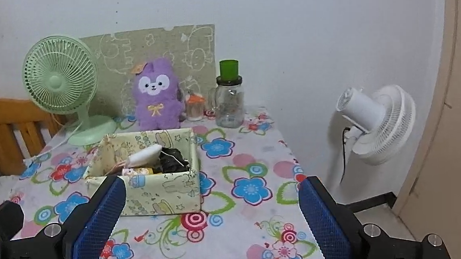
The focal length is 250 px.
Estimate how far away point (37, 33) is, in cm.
67.2
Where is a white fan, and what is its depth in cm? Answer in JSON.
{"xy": [384, 118], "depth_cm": 65.9}
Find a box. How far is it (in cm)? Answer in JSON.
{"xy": [172, 193], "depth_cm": 39.3}
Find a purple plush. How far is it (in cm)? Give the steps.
Position in the image: (158, 108)
Edges: (134, 98), (177, 91)
Apparent size = √((177 - 134)² + (98 - 91)²) = 44 px
Actual size ≈ 13.0 cm
Distance from the camera = focal length · actual size / apparent size = 250 · 13.0 / 44 = 73.9 cm
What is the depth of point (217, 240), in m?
0.366
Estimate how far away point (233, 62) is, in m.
0.660
